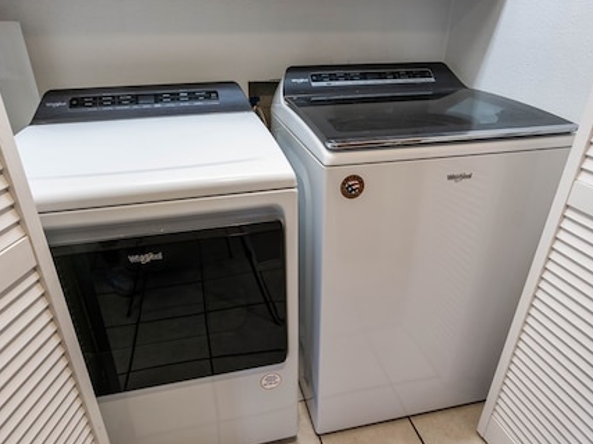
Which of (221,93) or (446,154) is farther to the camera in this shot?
(221,93)

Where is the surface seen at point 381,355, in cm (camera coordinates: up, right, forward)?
(-42, 26, 131)

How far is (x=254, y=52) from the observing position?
5.31 ft

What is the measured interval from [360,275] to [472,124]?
517 millimetres

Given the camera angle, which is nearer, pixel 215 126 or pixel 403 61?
pixel 215 126

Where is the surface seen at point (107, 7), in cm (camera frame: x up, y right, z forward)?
(72, -63, 144)

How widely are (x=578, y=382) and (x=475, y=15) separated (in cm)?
128

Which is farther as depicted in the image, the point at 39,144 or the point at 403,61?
the point at 403,61

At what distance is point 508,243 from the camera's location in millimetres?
1236

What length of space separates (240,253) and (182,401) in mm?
503

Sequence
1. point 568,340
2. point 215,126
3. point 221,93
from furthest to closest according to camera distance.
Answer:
point 221,93 → point 215,126 → point 568,340

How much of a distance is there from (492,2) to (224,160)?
1165 mm

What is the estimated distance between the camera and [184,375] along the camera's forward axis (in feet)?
3.74

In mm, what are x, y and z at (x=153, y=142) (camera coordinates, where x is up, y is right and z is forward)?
(210, -379, 1128)

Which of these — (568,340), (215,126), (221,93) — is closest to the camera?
(568,340)

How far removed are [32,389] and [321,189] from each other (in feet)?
2.37

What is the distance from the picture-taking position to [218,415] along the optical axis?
4.08 feet

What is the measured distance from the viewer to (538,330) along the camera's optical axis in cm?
112

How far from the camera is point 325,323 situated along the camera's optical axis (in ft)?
3.94

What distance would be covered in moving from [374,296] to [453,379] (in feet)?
1.77

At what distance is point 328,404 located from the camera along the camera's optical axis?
54.0 inches

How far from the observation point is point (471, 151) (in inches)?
42.4

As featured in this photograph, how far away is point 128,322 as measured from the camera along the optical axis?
1023mm
